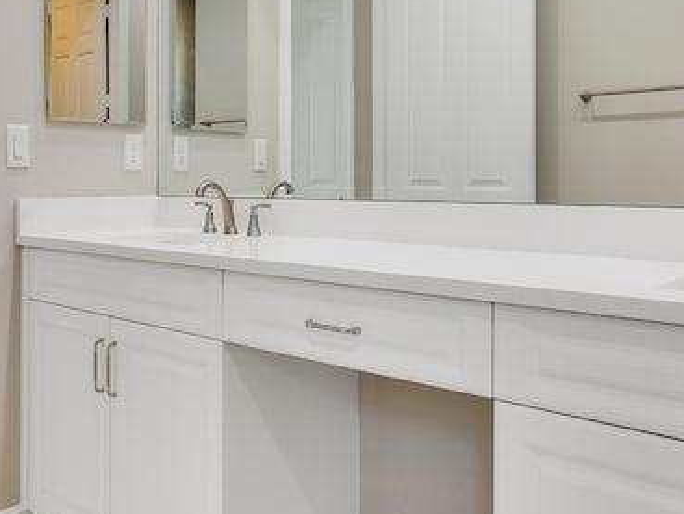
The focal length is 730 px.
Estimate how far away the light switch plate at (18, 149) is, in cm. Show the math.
Endpoints: (18, 124), (17, 168)
Real span ≈ 12.4 cm
Span in pixels = √((18 − 17)² + (168 − 124)²) = 44 px
Depth = focal length × real span / span in pixels = 730 × 12.4 / 44 = 205.7 cm
